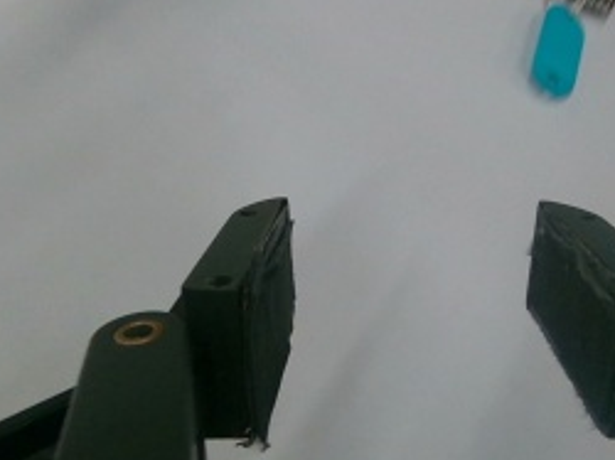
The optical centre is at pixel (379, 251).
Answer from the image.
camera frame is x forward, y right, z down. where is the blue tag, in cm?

(22.3, 7.7, -9.0)

